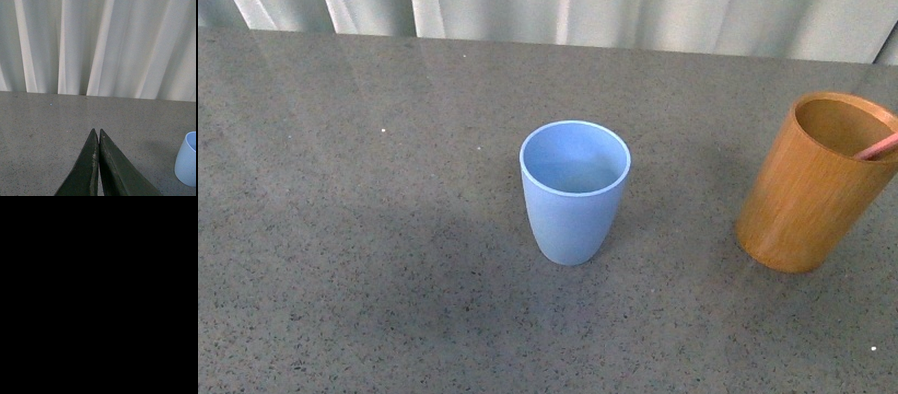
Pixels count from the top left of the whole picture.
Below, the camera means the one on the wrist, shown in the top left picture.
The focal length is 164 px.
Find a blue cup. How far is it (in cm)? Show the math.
Position in the image: (194, 158)
Endpoints: (192, 131), (192, 186)
Span in the image = 186 - 131 = 55 px
Actual span ≈ 11.4 cm
Distance from the camera = focal length × actual span / span in the image = 164 × 11.4 / 55 = 34.0 cm
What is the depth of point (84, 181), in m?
0.06
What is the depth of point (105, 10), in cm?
48.4
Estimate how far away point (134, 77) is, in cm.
63.9
